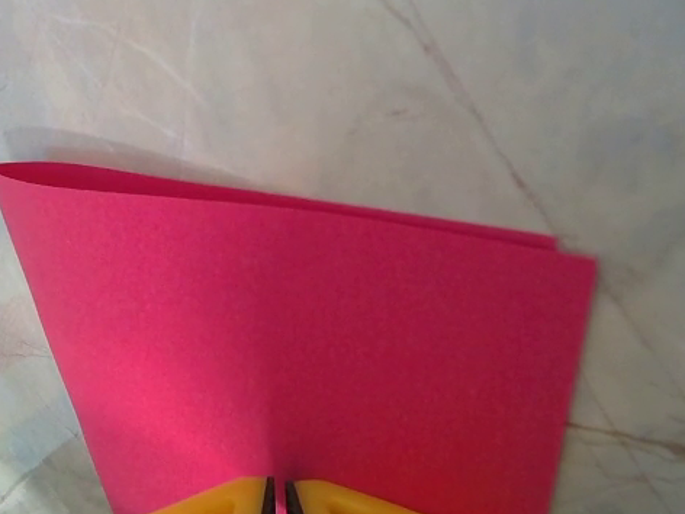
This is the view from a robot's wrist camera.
| distance from fingertips to the paper seen at (238, 333) (meters) | 0.03 |
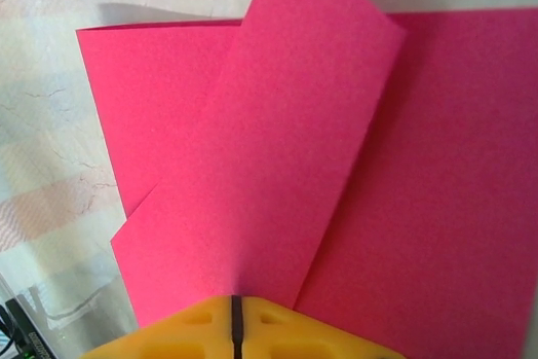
| distance from fingertips to the pink paper seen at (233, 222) (meters) | 0.03 |
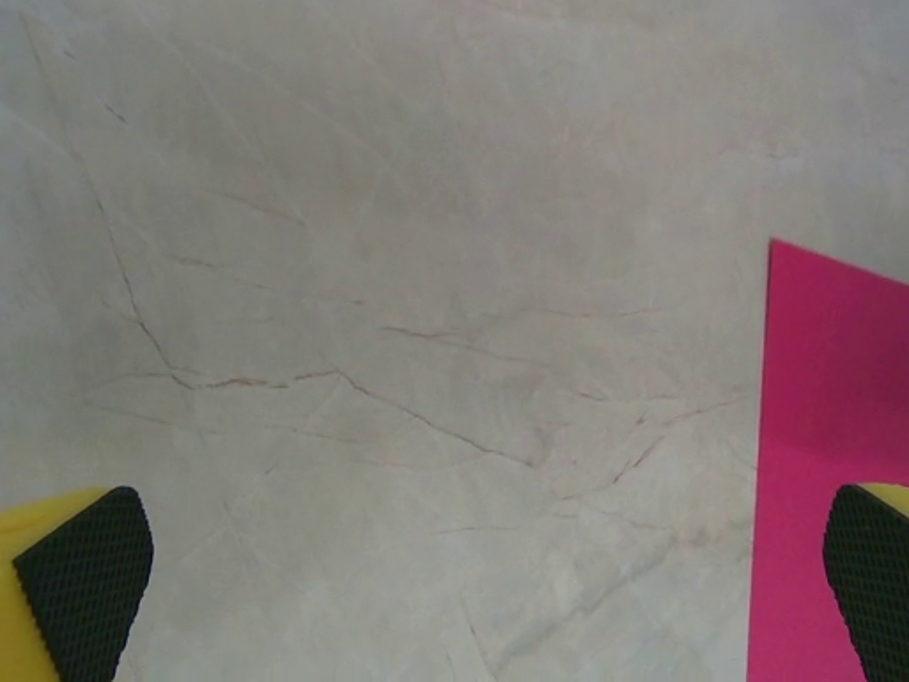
| distance from fingertips to the pink paper seen at (904, 385) (meters) | 0.23 |
